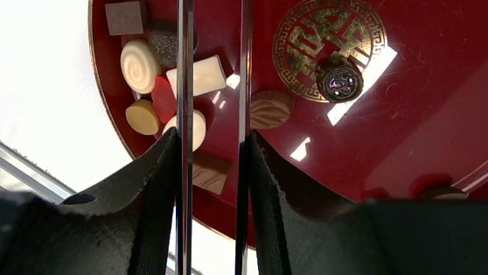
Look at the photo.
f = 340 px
Not the length, the width: how wide is the chocolate at pixel x=127, y=17?
0.026 m
Say the depth of the gold emblem at pixel x=327, y=24.
0.211 m
Estimate how far the gold emblem at pixel x=327, y=24 lies from the chocolate at pixel x=127, y=17 in the physical scene.
0.125 m
What's the range from the camera to the chocolate at pixel x=127, y=17?
0.216 m
